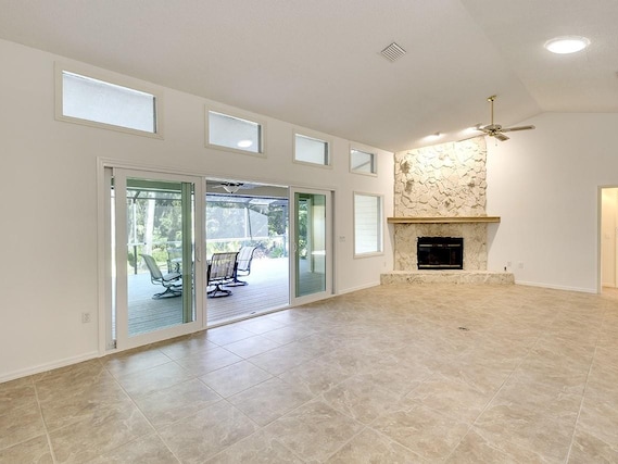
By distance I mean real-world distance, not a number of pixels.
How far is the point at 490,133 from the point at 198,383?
16.3 feet

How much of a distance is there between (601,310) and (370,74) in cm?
495

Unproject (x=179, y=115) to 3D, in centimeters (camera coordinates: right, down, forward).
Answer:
(-156, -141, 402)

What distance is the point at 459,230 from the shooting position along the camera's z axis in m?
7.49

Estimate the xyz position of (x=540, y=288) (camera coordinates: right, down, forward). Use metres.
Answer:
(4.66, 1.14, 6.44)

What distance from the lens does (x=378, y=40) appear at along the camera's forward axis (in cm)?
341

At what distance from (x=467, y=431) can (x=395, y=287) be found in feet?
15.8

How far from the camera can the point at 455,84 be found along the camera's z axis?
4.55 meters

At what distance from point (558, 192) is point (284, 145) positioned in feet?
18.1

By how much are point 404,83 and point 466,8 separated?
1338 mm

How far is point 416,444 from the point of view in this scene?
2026 mm

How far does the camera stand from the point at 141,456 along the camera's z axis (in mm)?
1979

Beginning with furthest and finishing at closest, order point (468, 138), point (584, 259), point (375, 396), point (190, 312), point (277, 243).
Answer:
point (277, 243) → point (468, 138) → point (584, 259) → point (190, 312) → point (375, 396)

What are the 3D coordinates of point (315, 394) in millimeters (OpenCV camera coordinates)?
(56, 1311, 2636)

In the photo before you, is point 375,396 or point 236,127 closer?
point 375,396

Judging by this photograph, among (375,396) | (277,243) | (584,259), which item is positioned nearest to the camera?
(375,396)

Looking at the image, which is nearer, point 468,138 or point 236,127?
point 236,127

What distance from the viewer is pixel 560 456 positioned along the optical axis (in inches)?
74.1

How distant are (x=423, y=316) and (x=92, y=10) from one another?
4971mm

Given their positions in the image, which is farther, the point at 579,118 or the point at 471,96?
the point at 579,118

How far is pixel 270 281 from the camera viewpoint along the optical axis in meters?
7.92

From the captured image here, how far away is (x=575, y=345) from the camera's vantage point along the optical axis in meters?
3.55

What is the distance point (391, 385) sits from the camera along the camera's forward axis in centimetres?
276
